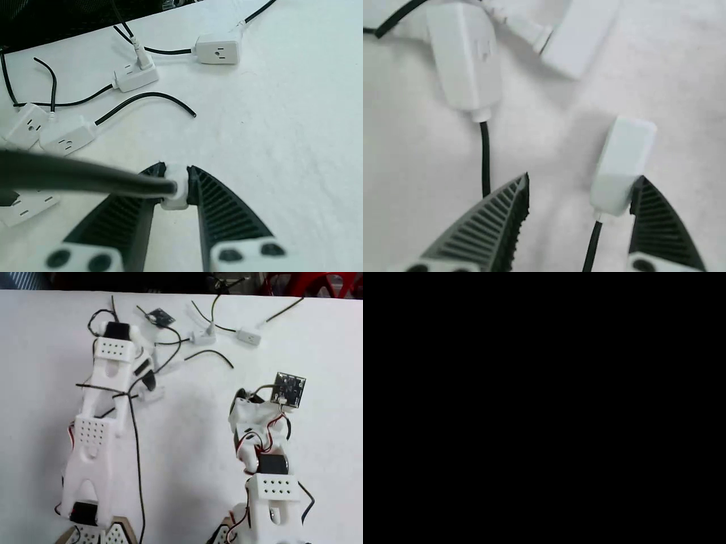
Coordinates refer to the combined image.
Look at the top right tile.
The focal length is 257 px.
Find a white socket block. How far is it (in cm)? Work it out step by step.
Pixel: (621, 158)
Endpoints: (600, 222), (637, 119)
Apparent size = √((637 - 600)² + (222 - 119)²) = 109 px
Physical size ≈ 5.7 cm
Depth = focal length × physical size / apparent size = 257 × 5.7 / 109 = 13.4 cm
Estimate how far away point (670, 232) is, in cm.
8.9
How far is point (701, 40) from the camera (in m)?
0.115
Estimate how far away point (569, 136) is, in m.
0.135
